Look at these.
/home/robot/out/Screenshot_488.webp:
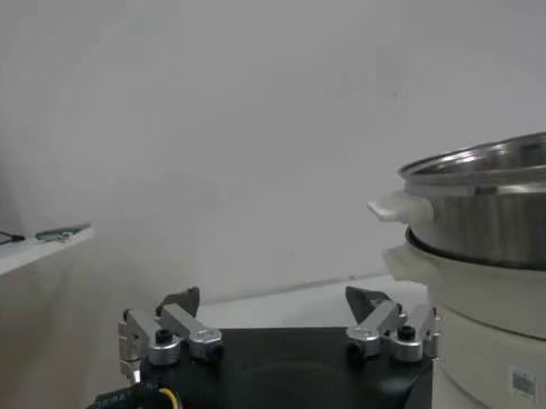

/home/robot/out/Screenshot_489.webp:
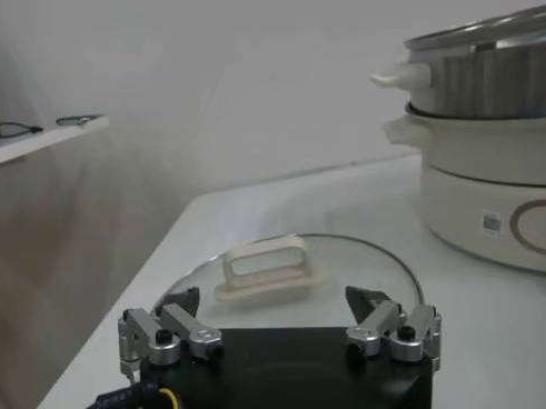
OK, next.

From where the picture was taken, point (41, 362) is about 1.048 metres away.
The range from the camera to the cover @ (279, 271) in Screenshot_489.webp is 0.364 metres.
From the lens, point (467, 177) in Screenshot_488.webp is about 0.293 metres away.
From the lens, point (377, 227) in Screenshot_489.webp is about 0.493 metres away.
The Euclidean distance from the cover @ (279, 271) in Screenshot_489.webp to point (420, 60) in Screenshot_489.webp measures 0.251 metres.
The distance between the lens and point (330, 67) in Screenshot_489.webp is 0.694 metres.
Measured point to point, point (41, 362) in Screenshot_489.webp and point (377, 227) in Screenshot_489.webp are 1.095 metres apart.
